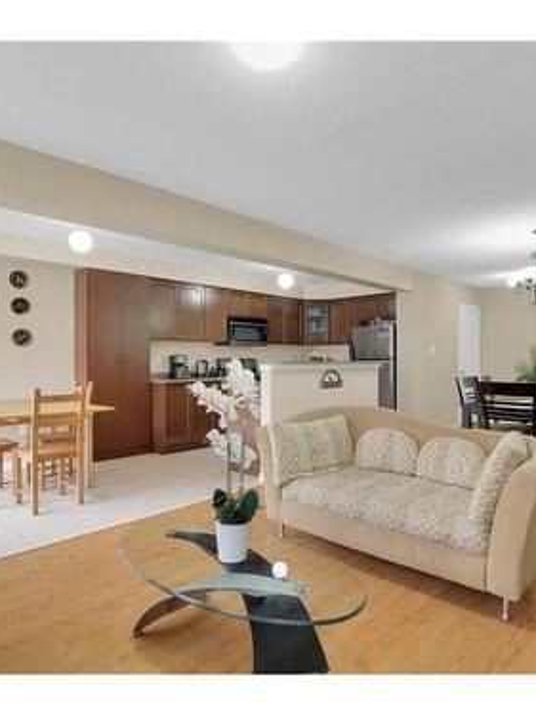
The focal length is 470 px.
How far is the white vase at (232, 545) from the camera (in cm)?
181.7
